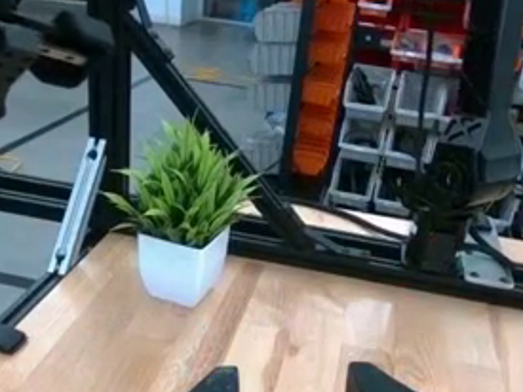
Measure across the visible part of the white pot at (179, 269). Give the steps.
Physical size ≈ 7.5 cm
Edges: (141, 272), (221, 267)
Size in the image = √((221 - 141)² + (272 - 267)²) = 80 px
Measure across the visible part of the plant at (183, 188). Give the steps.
Physical size ≈ 10.0 cm
Edges: (141, 233), (220, 151)
Size in the image = √((220 - 141)² + (233 - 151)²) = 114 px
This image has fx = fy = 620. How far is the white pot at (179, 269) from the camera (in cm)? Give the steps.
Depth = focal length · physical size / size in the image = 620 · 7.5 / 80 = 58.1 cm
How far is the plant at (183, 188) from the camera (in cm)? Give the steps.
Depth = focal length · physical size / size in the image = 620 · 10.0 / 114 = 54.4 cm
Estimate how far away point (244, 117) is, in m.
3.271
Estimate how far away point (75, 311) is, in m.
0.560
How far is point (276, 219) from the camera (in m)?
0.649
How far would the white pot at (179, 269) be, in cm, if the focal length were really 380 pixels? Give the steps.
Depth = focal length · physical size / size in the image = 380 · 7.5 / 80 = 35.6 cm
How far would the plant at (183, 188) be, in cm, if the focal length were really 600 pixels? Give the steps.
Depth = focal length · physical size / size in the image = 600 · 10.0 / 114 = 52.6 cm
